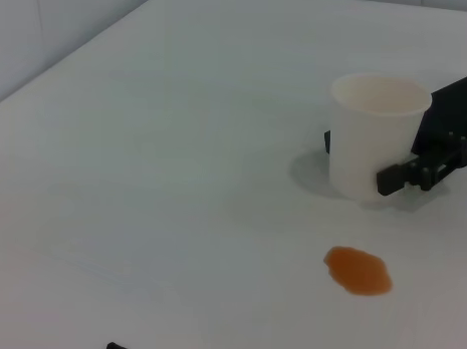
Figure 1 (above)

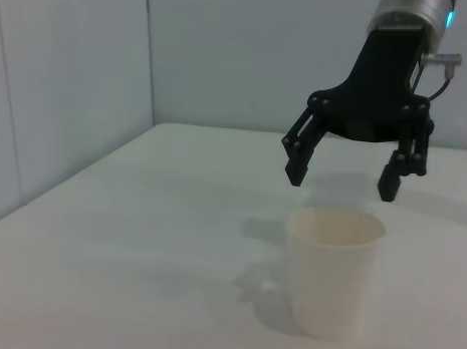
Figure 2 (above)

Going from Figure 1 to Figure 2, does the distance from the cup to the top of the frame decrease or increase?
increase
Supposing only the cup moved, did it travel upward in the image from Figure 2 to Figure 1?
yes
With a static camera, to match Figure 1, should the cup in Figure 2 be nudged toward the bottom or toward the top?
toward the top
